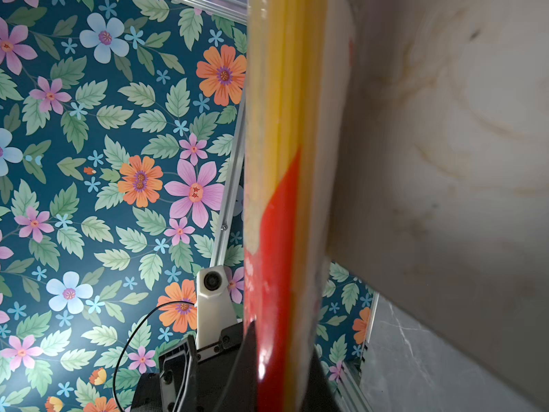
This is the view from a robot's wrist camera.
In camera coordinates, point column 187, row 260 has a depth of 543 millimetres.
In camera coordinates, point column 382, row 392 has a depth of 492 millimetres.
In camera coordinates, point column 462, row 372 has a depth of 349 millimetres.
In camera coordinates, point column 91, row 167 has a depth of 489 millimetres.
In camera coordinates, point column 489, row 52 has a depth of 39 millimetres.
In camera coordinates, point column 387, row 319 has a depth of 510 millimetres.
